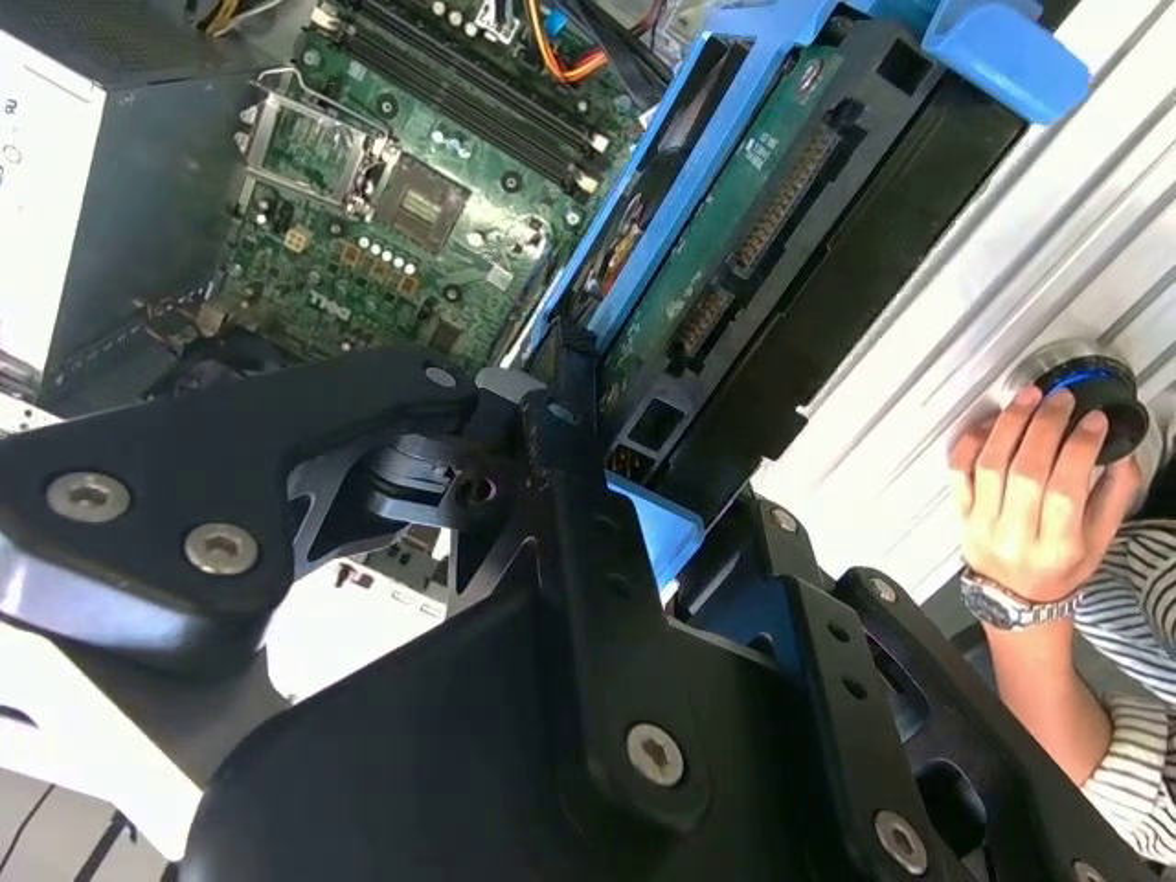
[request] i need the depth for the small square chip at (423, 203)
Report lengths in inches. Number only.
[reply] 15.9
[request] Planning a pinch grasp on the small square chip at (423, 203): how wide is it (inches)? Number only.
[reply] 1.6
